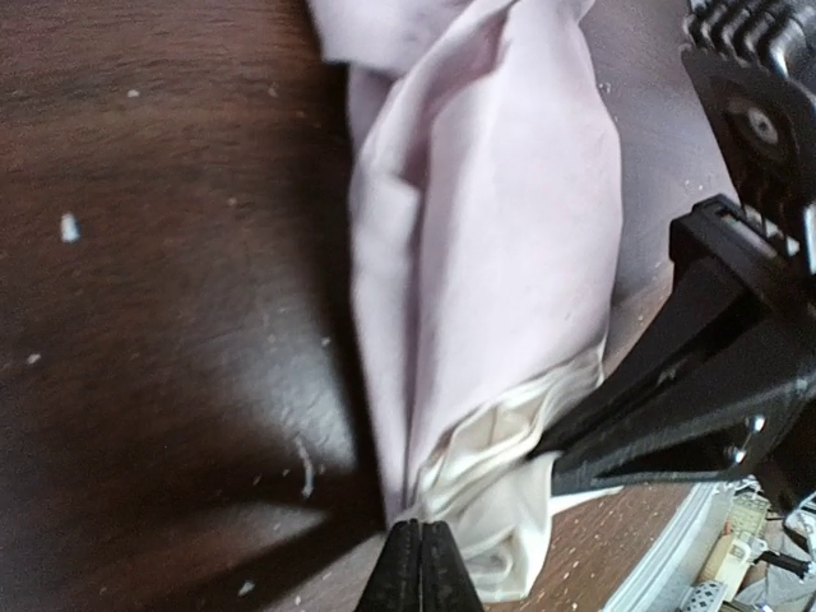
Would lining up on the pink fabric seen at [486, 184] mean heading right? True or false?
true
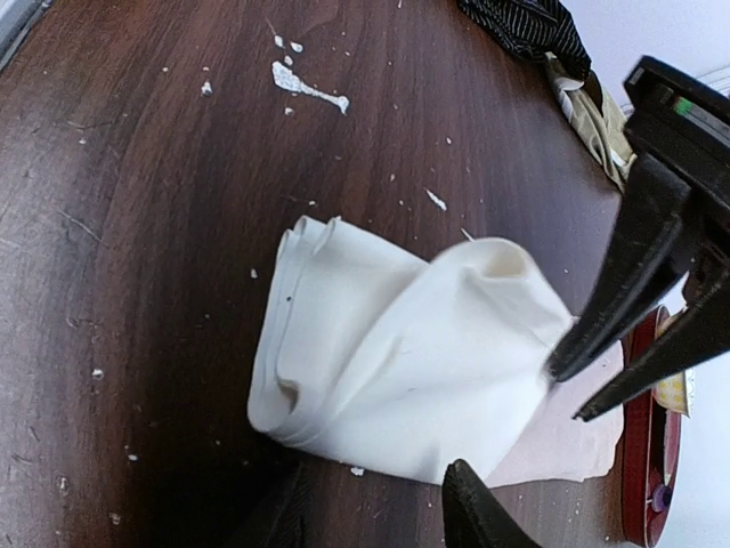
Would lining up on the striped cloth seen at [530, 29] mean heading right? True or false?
true
